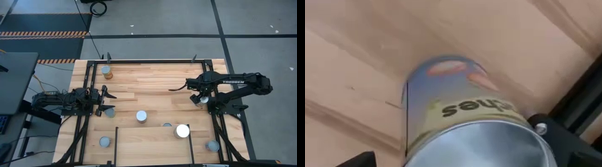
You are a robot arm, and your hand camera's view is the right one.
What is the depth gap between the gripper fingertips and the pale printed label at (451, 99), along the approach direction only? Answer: 0.9 in.
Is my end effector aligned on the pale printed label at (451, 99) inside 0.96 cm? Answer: No.
